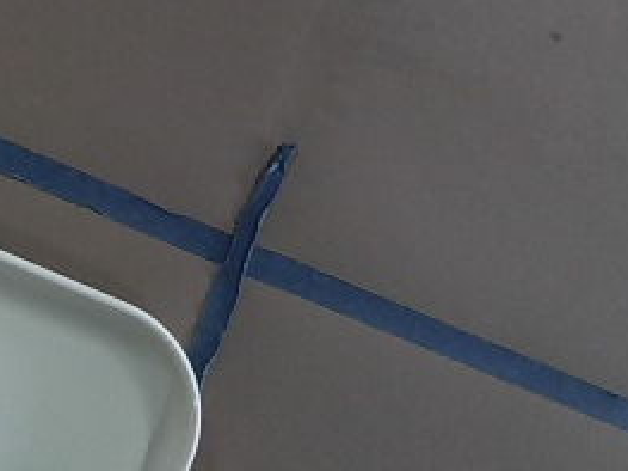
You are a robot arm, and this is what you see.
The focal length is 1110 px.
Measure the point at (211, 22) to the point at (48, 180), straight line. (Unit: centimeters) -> approx. 7.2 centimeters
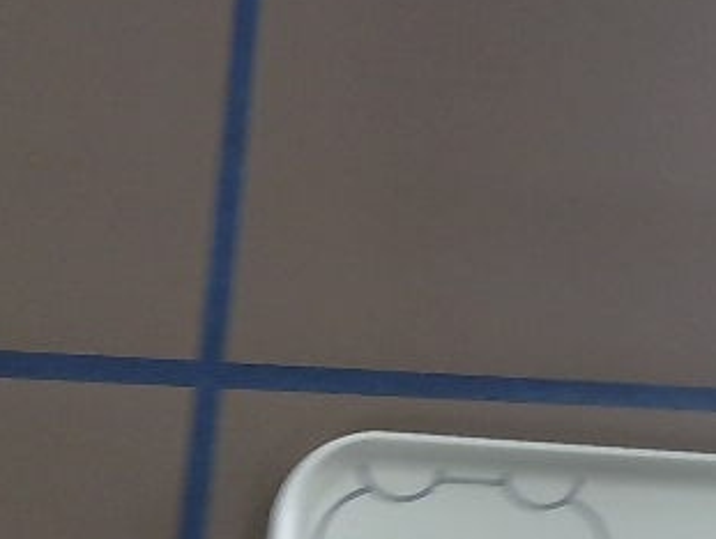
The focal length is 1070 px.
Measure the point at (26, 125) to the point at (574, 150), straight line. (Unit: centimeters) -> approx. 21.2 centimeters
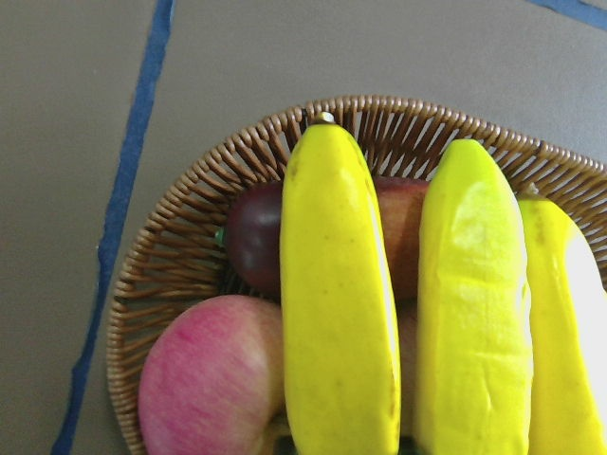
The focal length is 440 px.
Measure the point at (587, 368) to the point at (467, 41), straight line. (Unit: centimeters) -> approx. 17.0 centimeters
